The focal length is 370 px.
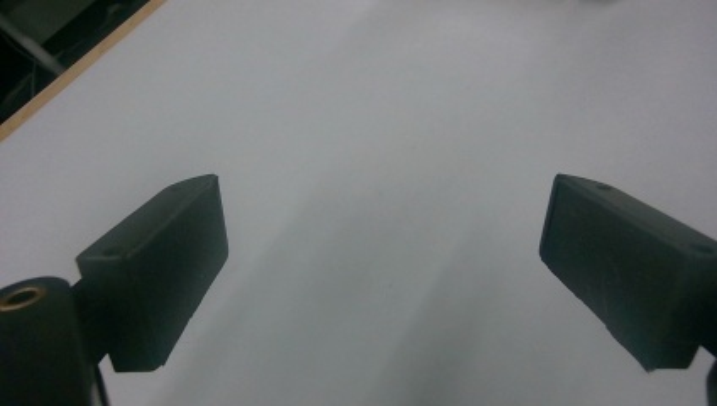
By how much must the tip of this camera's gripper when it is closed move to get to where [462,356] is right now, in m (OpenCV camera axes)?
(0.031, 0.059, 0.033)

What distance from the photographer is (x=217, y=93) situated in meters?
0.26

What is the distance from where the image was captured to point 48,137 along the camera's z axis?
10.97 inches

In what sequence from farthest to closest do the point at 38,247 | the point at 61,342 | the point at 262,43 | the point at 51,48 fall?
the point at 51,48 → the point at 262,43 → the point at 38,247 → the point at 61,342

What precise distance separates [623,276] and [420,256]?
0.328 ft

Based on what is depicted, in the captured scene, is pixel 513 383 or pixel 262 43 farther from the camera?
pixel 262 43

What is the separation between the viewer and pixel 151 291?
0.07m

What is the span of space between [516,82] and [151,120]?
0.24 meters

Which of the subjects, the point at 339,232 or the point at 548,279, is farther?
the point at 339,232

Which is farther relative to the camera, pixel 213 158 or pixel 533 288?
pixel 213 158

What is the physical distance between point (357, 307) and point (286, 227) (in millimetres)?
58

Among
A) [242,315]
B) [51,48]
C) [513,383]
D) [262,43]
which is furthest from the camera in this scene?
[51,48]

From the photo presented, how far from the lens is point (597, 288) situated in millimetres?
80

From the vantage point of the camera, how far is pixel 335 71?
0.24 meters

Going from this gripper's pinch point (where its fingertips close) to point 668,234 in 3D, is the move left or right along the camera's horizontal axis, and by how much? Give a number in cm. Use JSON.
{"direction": "right", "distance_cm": 4.6}

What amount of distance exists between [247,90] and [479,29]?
0.16 metres

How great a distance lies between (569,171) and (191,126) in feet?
0.75

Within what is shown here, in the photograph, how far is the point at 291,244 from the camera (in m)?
0.19

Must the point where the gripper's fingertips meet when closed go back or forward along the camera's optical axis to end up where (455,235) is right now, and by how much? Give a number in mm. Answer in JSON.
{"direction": "forward", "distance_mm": 59}

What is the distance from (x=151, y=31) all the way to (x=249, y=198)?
0.23 m

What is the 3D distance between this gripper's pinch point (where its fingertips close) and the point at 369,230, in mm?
71

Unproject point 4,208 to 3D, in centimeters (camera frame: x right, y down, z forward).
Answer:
(-24.2, 0.4, 24.9)

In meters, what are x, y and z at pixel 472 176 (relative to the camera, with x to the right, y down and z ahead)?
(0.057, -0.013, 0.184)

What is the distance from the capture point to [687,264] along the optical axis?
0.200 feet

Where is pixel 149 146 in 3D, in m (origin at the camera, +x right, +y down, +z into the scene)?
(-0.142, -0.039, 0.248)

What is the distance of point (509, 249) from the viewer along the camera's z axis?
162mm

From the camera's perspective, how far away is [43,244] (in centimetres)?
22.5
